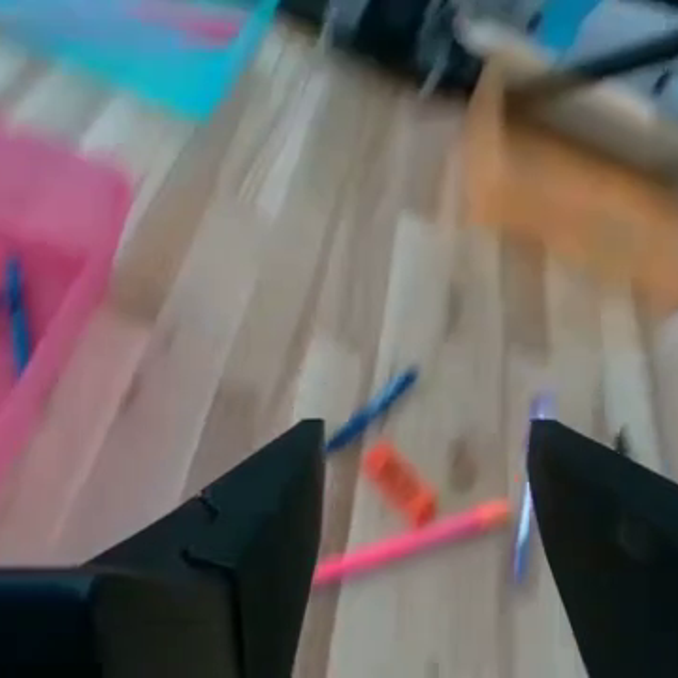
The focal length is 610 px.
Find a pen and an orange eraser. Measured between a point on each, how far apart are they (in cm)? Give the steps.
Pen: at (398, 387), depth ≈ 38.4 cm
Orange eraser: at (388, 469), depth ≈ 34.9 cm
Offset in the image plane ≈ 4.5 cm
Depth offset = 38.4 - 34.9 = 3.5 cm
Total distance = √(offset in the image plane² + depth offset²) = √(4.5² + 3.5²) = 5.7 cm
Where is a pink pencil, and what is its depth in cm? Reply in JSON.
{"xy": [484, 516], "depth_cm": 35.1}
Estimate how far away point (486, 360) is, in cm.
43.1
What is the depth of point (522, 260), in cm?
50.9
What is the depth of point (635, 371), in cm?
48.4
